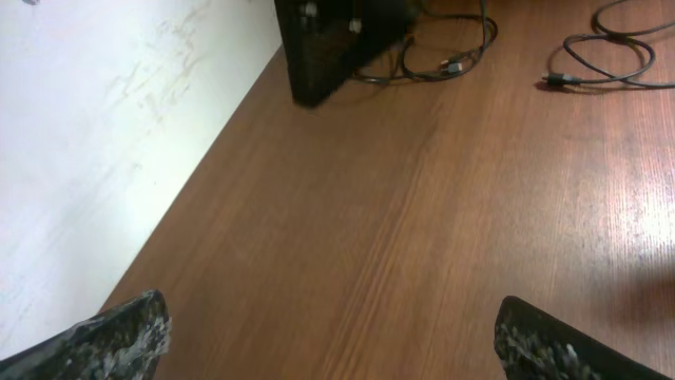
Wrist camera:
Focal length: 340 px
the black box at <332, 48> ahead of fingertips along the approach axis ... 0.11 m
horizontal and vertical gripper correction for the black box at <332, 48> ... left by 0.00 m / up by 0.06 m
